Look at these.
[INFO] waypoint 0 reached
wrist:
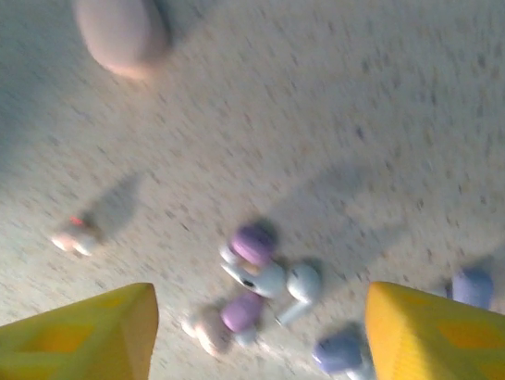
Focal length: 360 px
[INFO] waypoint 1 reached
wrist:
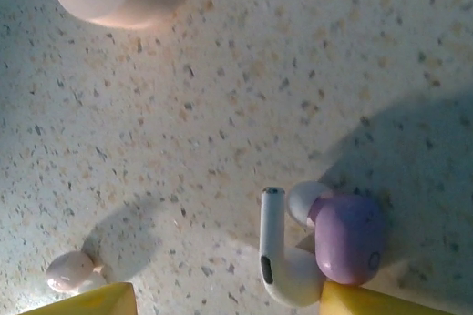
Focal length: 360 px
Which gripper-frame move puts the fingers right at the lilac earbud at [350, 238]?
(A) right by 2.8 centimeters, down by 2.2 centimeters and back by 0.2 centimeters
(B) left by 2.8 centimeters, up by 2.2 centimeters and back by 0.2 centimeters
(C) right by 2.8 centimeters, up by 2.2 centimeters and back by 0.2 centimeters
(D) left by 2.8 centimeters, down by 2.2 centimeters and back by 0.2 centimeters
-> (C)
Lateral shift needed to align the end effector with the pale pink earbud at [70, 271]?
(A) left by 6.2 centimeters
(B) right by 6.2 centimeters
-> (A)
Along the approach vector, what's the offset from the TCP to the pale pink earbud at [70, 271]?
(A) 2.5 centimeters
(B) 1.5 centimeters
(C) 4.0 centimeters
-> (C)
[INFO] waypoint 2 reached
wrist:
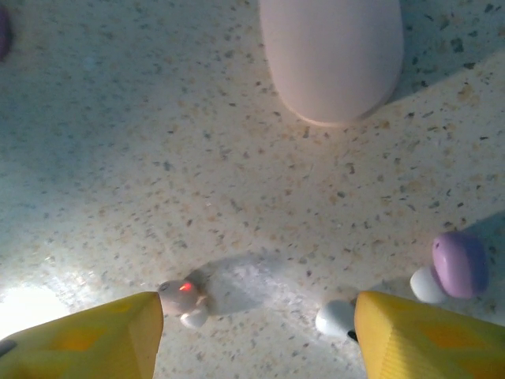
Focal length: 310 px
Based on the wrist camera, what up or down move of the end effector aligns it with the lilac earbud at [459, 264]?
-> Up by 1.0 centimeters.
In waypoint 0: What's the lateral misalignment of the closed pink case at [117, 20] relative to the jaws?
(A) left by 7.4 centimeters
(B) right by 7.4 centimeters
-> (A)
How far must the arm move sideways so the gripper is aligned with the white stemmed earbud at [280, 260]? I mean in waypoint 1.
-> Right by 1.3 centimeters.
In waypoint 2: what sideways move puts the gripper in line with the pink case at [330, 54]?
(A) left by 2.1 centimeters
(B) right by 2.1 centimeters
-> (B)
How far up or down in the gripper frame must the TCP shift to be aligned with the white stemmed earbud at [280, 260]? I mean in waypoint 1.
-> Up by 1.2 centimeters.
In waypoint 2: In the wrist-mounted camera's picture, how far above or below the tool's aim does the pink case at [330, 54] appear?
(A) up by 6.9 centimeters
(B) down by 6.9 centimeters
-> (A)
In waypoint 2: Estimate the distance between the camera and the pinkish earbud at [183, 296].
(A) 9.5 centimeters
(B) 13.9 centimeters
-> (B)
